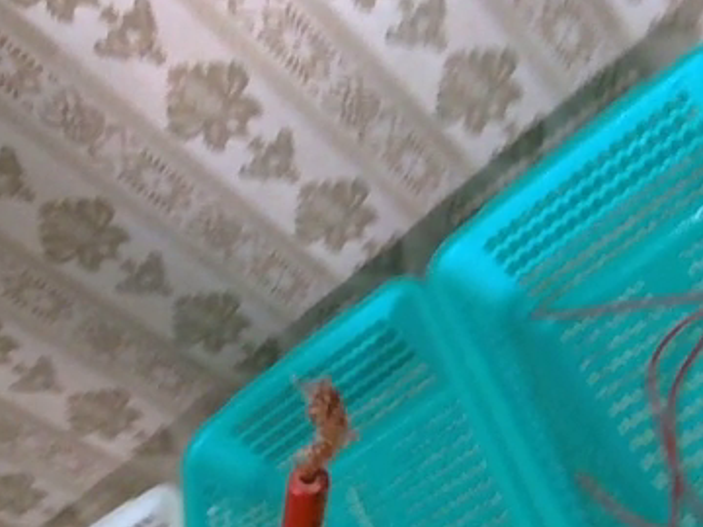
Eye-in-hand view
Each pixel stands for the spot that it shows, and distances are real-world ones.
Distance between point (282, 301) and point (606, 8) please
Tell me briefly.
The distance is about 32.8 centimetres.
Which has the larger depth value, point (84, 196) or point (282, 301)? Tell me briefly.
Looks like point (282, 301).
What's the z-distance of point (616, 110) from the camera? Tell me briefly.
I'd say 54.3 centimetres.
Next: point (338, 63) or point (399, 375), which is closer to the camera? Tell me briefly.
Point (338, 63), it seems.
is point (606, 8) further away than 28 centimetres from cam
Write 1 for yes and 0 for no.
1
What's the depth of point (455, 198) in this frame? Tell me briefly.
I'd estimate 62.4 centimetres.
